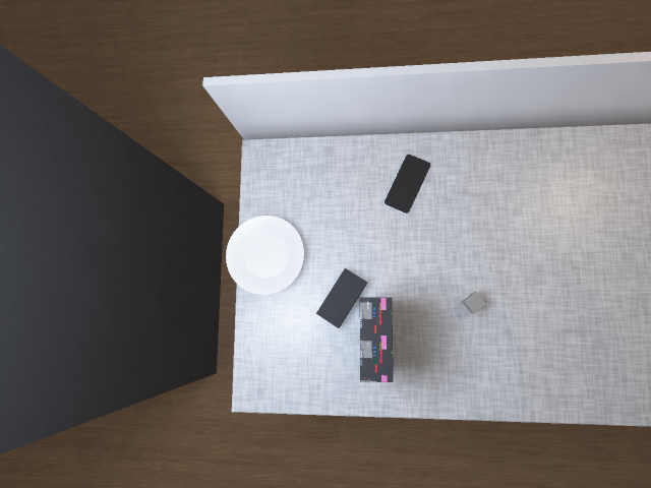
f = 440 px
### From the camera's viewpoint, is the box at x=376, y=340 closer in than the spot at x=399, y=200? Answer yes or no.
Yes

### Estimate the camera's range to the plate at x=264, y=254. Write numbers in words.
One thousand one hundred forty millimetres

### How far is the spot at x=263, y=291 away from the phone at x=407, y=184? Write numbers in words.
Four hundred fifty-nine millimetres

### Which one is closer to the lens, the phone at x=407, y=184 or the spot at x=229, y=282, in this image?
The phone at x=407, y=184

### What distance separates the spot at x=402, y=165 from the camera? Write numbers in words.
One thousand one hundred thirty millimetres

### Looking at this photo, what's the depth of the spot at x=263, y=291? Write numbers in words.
One thousand one hundred eight millimetres

